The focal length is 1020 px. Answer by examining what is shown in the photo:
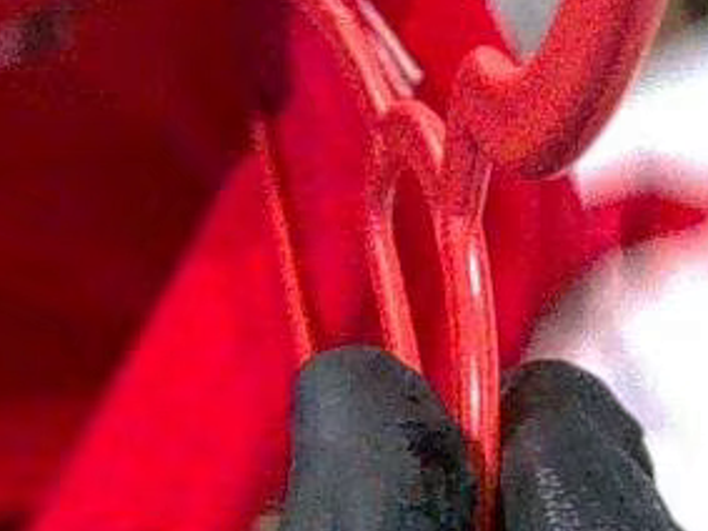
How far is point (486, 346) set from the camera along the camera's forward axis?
0.091 m

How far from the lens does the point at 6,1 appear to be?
6.05 inches

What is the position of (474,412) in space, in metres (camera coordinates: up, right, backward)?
(-0.013, 0.010, -0.086)

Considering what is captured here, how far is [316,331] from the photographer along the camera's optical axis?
184mm

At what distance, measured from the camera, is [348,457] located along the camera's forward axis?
0.243ft

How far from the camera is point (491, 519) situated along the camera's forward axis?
76mm

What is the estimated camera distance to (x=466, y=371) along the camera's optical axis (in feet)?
0.292

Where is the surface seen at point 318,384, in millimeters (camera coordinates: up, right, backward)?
(-10, -3, -86)

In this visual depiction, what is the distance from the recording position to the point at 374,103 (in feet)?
0.395

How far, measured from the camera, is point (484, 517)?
0.250 feet

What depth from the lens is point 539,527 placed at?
6.8cm

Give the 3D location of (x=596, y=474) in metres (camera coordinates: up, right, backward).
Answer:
(-0.015, 0.017, -0.072)
